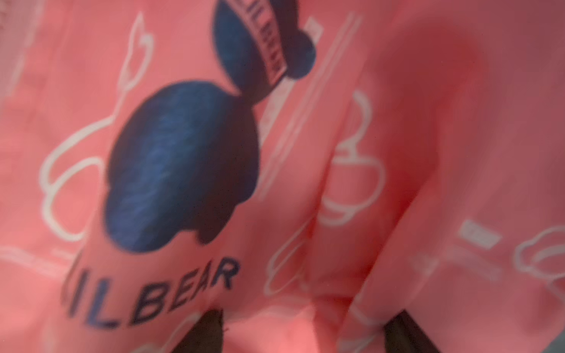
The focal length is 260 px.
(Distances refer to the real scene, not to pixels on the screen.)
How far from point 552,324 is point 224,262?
144mm

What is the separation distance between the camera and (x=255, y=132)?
7.9 centimetres

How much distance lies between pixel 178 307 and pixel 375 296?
61mm

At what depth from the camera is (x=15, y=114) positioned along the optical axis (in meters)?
0.082

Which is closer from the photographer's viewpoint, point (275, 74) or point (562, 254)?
point (275, 74)

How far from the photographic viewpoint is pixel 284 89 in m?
0.079

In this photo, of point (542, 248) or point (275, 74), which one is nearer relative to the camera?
point (275, 74)

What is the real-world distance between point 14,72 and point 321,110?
89 millimetres

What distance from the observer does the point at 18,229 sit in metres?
0.088

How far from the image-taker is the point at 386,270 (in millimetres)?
82

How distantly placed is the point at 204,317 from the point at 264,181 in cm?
4.8

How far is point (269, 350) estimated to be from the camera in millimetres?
106

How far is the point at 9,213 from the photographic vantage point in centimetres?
8.7

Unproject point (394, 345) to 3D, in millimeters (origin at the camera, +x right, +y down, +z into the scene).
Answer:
(38, 53, 82)

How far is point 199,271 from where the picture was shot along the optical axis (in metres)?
0.077

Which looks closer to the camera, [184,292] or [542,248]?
[184,292]

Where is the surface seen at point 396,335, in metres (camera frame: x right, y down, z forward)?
(0.037, 0.048, 0.079)

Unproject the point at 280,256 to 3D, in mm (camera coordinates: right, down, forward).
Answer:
(0, 28, 94)

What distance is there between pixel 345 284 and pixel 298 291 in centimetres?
1.9

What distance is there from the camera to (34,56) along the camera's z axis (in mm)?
80

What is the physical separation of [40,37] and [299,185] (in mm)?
84
